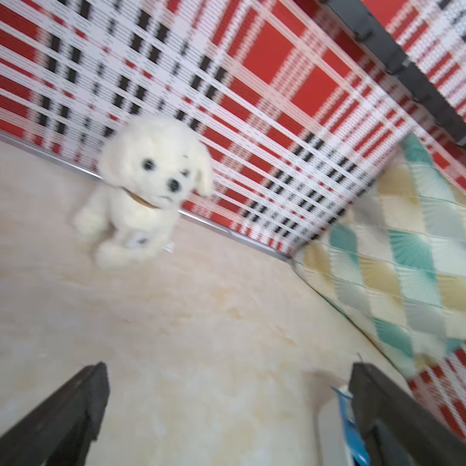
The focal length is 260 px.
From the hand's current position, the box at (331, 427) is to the right.
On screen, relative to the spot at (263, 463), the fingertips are higher.
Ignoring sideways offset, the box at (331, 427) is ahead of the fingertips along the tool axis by 6.4 inches.
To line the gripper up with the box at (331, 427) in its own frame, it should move 6.1 inches to the right and 13.2 inches down.
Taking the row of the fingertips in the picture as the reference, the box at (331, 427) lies below it.
